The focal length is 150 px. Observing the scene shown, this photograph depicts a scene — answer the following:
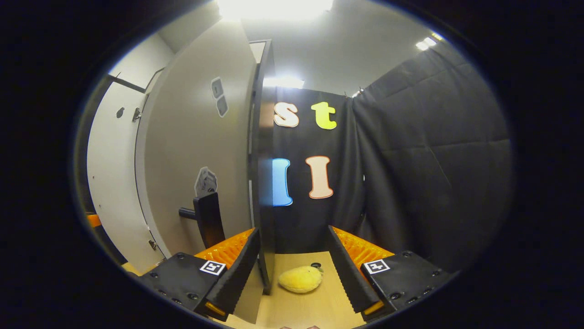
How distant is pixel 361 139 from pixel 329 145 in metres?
0.266

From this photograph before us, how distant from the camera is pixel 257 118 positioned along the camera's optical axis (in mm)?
290

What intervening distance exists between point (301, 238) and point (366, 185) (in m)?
0.607

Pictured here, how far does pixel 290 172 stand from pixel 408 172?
0.679 m

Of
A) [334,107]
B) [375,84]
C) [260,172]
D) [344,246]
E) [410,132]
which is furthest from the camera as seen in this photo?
[334,107]

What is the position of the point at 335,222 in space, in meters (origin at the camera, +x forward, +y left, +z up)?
(0.929, -0.300, -0.434)

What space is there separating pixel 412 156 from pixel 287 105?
35.20 inches

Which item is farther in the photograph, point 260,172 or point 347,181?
point 347,181

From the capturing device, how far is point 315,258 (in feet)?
2.324

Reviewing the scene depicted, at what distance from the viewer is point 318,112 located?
41.94 inches

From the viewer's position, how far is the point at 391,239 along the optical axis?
23.61 inches

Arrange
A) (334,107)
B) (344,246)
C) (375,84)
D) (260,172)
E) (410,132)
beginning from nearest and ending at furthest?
(344,246)
(260,172)
(410,132)
(375,84)
(334,107)

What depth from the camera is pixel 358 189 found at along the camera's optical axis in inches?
37.39

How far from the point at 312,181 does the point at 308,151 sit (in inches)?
9.01

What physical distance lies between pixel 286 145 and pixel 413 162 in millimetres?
745

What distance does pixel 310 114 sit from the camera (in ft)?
3.413

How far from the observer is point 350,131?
1080mm

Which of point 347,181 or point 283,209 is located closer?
point 283,209

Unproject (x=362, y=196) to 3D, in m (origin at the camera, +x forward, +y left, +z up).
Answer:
(0.936, -0.500, -0.234)

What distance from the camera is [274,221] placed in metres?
0.811

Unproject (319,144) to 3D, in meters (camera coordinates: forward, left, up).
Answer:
(1.004, -0.189, 0.185)

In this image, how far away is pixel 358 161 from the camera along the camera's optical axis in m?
1.002
